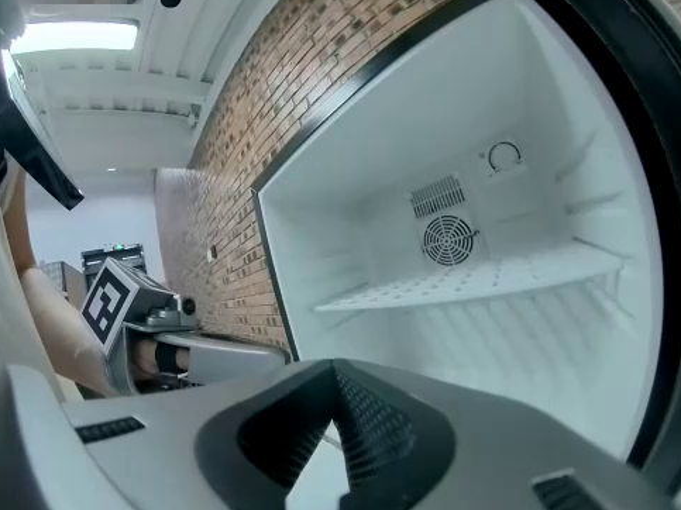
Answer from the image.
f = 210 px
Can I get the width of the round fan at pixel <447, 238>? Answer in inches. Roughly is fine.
Probably around 3 in.
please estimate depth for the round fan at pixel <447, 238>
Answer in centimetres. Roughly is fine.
The camera is 32 cm from the round fan at pixel <447, 238>.
